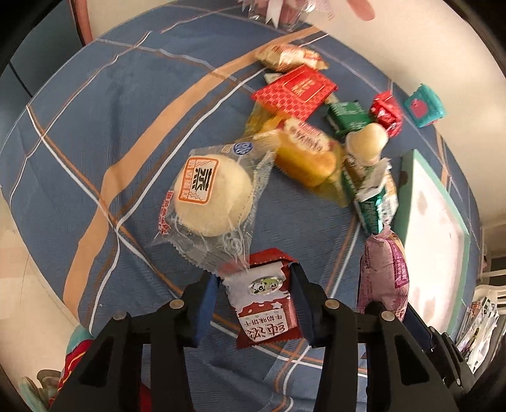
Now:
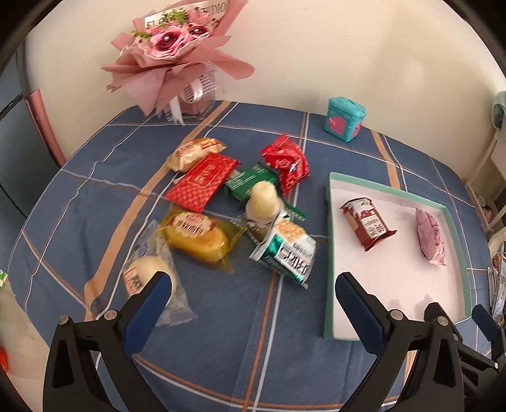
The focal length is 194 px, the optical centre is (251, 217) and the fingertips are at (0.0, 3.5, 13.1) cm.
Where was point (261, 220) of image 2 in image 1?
[360, 159]
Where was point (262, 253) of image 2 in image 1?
[369, 196]
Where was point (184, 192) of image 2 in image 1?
[279, 99]
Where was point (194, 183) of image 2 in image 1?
[292, 93]
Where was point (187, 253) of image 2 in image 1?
[287, 166]
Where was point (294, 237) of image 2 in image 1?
[390, 193]
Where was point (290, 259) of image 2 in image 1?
[383, 212]
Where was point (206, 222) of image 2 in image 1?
[324, 139]
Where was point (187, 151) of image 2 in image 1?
[289, 51]
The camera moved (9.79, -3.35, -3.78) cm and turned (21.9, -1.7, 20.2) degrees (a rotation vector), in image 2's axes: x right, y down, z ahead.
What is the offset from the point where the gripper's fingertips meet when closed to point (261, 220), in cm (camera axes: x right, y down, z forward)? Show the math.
In image 1: (360, 159)
Lens distortion: too large to triangulate
Depth by eye ≈ 23.9 cm
Right of the camera = (x − centre x) × depth ÷ focal length = (261 − 251) × 23.9 ÷ 194 = 1.2 cm
Down from the camera = (y − centre y) × depth ÷ focal length = (220 − 217) × 23.9 ÷ 194 = 0.4 cm
Offset = (right, down, depth) − fingertips = (1.2, 0.4, 23.9) − (0.0, 3.5, 13.1) = (1.2, -3.1, 10.8) cm
Between the fingers? no
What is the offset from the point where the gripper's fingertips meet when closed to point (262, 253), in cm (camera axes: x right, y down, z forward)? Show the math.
In image 1: (369, 196)
Lens distortion: too large to triangulate
Depth by eye ≈ 18.9 cm
Right of the camera = (x − centre x) × depth ÷ focal length = (262 − 251) × 18.9 ÷ 194 = 1.1 cm
Down from the camera = (y − centre y) × depth ÷ focal length = (253 − 217) × 18.9 ÷ 194 = 3.5 cm
Offset = (right, down, depth) − fingertips = (1.1, 3.5, 18.9) − (0.0, 3.5, 13.1) = (1.1, 0.0, 5.8) cm
Between the fingers? no
